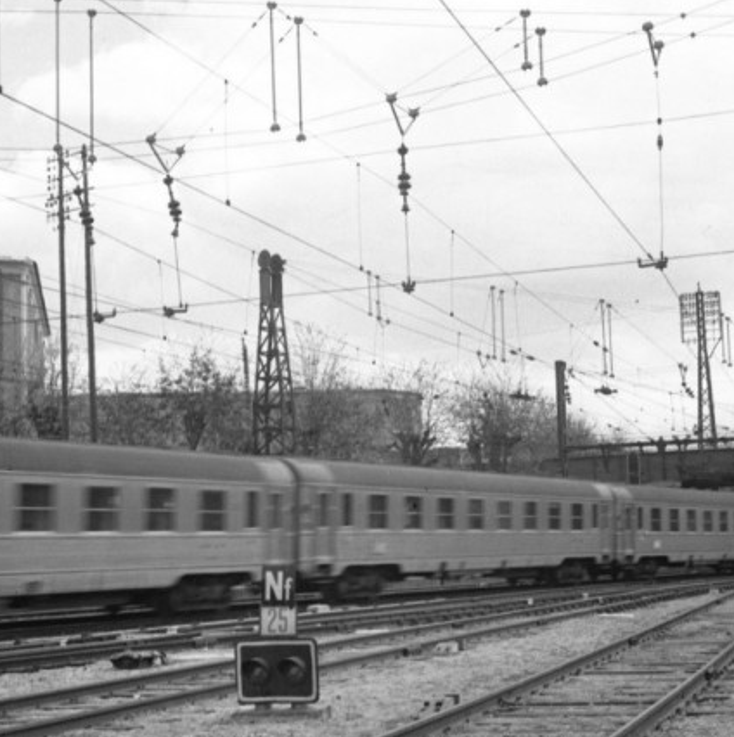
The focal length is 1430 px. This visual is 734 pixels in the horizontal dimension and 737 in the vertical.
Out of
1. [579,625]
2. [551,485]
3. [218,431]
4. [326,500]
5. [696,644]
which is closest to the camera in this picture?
[696,644]

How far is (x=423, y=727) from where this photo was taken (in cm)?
1122

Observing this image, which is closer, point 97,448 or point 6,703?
point 6,703

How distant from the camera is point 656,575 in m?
51.0

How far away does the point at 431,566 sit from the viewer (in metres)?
31.6

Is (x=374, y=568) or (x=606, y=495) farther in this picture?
(x=606, y=495)

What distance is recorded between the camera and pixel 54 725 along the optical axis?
37.8 feet

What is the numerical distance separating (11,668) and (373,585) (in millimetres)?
14550

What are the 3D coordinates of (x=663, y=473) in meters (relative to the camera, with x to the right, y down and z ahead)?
(15.12, 5.33, 72.98)

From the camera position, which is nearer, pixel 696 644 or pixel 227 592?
pixel 696 644

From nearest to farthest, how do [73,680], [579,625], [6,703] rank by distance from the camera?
[6,703] < [73,680] < [579,625]

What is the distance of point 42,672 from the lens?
1608cm

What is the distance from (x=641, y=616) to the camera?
25688 mm

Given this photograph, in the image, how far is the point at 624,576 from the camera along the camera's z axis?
1783 inches

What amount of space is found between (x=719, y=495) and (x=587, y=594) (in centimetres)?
1725

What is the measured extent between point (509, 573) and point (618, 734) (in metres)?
28.4

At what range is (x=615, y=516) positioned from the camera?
4059cm

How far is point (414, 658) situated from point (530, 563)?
18032mm

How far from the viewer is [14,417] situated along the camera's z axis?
54.6 m

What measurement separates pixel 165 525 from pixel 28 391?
122 feet

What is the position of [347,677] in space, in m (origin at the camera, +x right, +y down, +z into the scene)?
(-0.22, 3.43, 15.99)

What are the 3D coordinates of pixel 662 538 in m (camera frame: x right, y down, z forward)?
(8.89, 5.14, 43.22)

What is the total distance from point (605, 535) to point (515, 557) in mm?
5675
